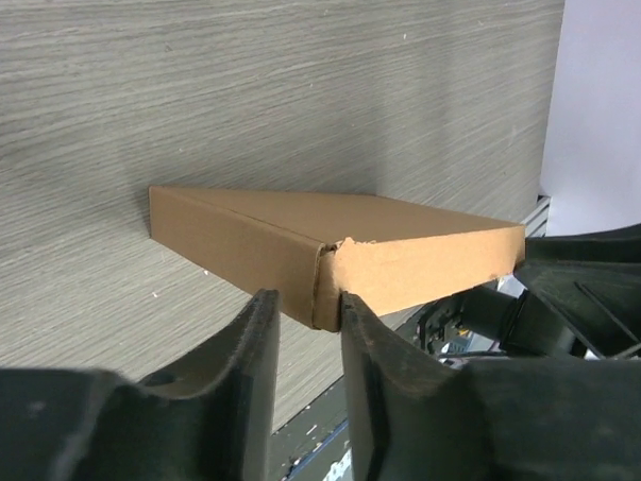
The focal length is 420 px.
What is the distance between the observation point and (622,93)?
58.2 centimetres

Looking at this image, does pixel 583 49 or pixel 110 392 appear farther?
pixel 583 49

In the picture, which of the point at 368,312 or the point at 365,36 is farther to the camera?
the point at 365,36

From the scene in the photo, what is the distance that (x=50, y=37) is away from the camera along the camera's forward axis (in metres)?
0.178

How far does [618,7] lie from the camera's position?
0.550 meters

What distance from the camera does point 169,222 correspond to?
0.212 meters

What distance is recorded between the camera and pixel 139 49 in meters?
0.205

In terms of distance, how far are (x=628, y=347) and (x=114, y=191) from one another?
1.048 ft

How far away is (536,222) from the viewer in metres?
0.712

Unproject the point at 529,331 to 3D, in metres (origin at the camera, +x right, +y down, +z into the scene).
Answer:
(0.234, 0.102, 0.464)

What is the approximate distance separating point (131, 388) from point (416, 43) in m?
0.382

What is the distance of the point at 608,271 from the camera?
25.3 centimetres

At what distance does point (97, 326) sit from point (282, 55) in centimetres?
19.4

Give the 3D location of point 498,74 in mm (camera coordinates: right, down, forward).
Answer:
(203, -190, 478)

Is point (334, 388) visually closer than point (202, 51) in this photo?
No

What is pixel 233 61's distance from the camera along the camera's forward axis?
0.242 metres

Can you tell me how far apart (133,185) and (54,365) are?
0.335 feet
